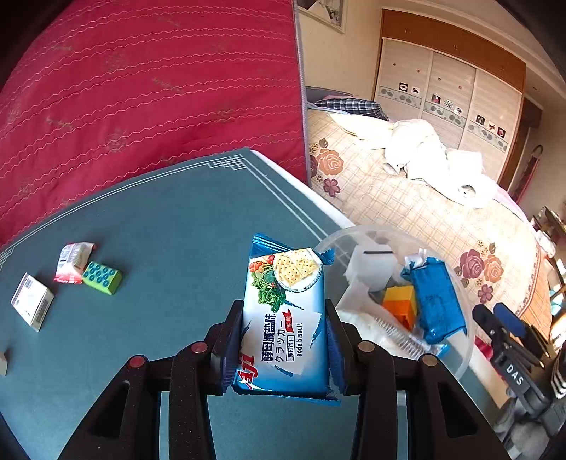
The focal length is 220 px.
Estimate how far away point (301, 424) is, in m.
0.14
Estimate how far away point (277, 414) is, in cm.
14.8
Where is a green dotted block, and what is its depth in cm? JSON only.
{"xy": [105, 278], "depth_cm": 19.8}
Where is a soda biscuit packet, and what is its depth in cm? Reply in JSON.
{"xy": [283, 352], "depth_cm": 9.3}
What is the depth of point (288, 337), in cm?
9.7
